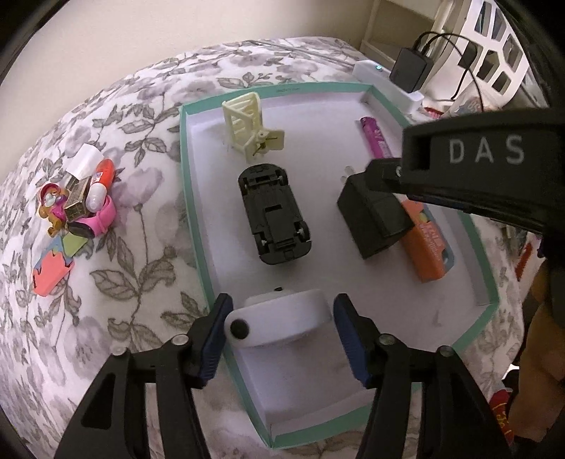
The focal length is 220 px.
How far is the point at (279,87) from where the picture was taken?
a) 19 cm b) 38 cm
a
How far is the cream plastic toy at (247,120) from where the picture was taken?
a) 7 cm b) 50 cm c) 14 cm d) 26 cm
c
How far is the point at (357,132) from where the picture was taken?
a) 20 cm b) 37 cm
a
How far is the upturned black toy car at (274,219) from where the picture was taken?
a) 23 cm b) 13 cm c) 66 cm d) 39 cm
b
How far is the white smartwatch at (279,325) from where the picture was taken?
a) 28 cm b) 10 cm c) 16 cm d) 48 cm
b
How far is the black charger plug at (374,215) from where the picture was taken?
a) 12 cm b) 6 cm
a
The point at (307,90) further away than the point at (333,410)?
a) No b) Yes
b
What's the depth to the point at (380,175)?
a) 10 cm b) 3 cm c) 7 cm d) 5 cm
a
